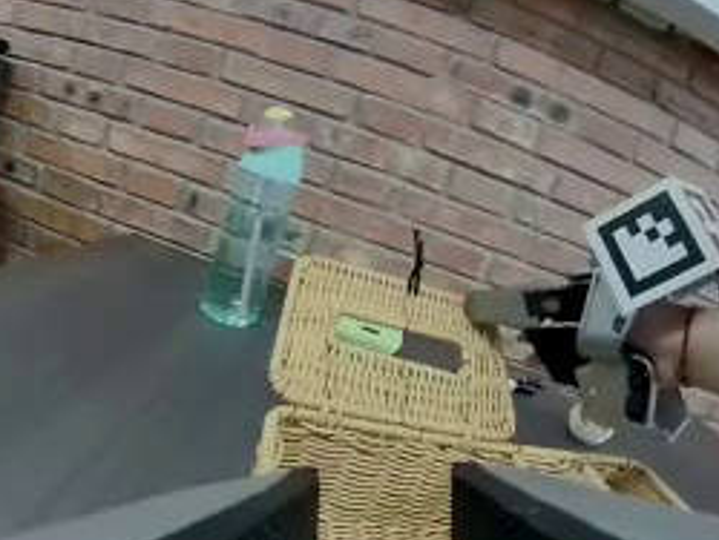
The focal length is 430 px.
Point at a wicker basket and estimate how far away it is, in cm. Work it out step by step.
Location: (475, 412)
Opposite edges: (279, 324), (506, 376)
Size in pixels = sqrt((506 - 279)**2 + (376 - 324)**2) = 233 px
Actual size ~ 17.8 cm
Distance from the camera = focal length * actual size / size in pixels = 430 * 17.8 / 233 = 32.8 cm
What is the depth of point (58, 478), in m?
0.218
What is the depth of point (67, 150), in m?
0.704
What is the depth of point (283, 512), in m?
0.092
